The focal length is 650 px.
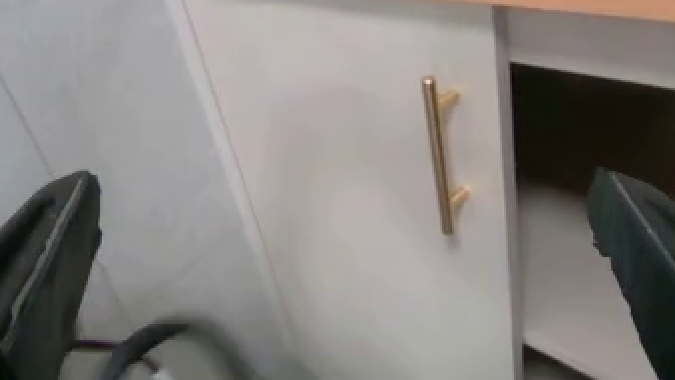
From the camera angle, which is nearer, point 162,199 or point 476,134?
point 476,134

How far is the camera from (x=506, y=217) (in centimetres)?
51.6

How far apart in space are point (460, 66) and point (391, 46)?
0.062 m

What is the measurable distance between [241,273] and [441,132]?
442 millimetres

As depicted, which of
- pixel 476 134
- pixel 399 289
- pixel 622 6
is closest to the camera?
pixel 622 6

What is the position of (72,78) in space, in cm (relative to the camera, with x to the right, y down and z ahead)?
(-27.1, -11.4, 65.7)

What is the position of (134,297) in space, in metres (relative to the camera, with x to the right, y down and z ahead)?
(-0.245, 0.130, 0.775)

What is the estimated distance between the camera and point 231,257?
0.850 metres

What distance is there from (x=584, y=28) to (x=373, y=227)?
1.022 ft

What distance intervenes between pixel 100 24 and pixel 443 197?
1.301 feet

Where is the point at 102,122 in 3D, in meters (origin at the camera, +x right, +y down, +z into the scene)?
(-0.252, -0.073, 0.690)

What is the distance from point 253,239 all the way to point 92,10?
0.354 meters

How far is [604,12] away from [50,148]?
1.759 ft

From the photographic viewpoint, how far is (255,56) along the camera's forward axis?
63.5 centimetres

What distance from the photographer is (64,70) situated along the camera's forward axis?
64.9 centimetres

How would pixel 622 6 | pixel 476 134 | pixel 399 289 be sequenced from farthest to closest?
pixel 399 289, pixel 476 134, pixel 622 6

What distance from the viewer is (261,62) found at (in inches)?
24.94

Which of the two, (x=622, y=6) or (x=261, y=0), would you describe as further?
(x=261, y=0)

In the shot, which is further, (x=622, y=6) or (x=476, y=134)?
(x=476, y=134)

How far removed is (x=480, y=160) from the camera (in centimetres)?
50.0

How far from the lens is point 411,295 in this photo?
0.673m

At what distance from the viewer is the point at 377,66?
0.524 m

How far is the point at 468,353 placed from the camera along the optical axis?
65.6cm
